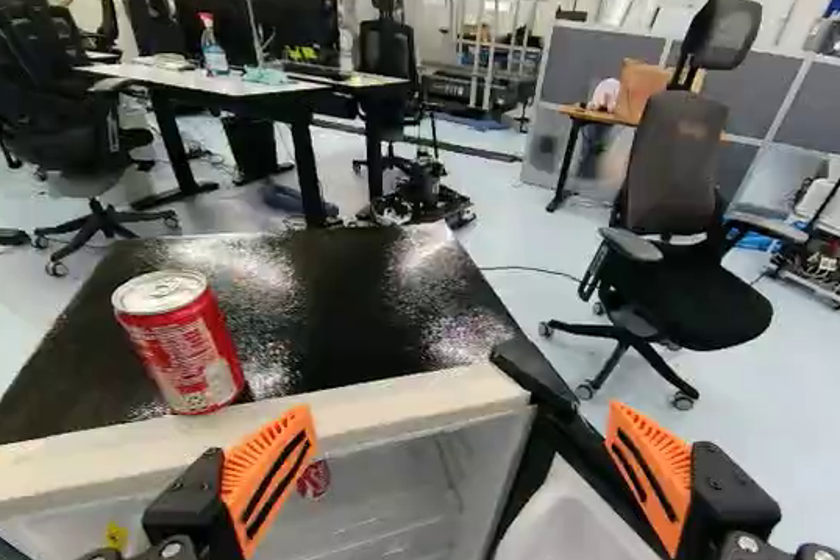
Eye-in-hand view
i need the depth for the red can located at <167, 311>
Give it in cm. Its depth is about 24.0 centimeters.
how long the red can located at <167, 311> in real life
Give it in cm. Approximately 11.1 centimeters.
